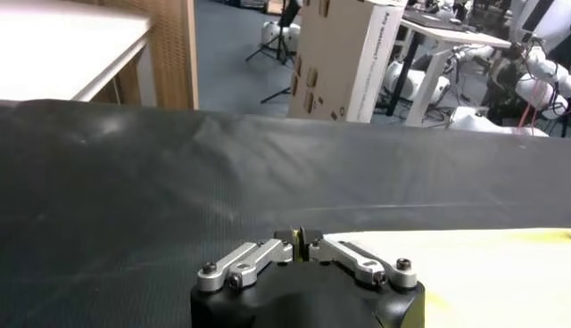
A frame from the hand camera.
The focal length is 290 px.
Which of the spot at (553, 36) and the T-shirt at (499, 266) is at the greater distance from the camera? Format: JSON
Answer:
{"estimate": "spot at (553, 36)"}
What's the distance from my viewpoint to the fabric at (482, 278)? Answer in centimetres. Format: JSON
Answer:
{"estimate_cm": 22.1}
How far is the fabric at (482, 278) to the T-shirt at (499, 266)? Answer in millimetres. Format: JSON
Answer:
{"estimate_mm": 25}
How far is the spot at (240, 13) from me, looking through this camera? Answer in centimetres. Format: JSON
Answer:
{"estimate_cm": 509.6}
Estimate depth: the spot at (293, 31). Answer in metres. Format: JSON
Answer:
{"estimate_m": 3.424}
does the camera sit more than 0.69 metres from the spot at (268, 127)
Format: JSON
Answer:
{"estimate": false}
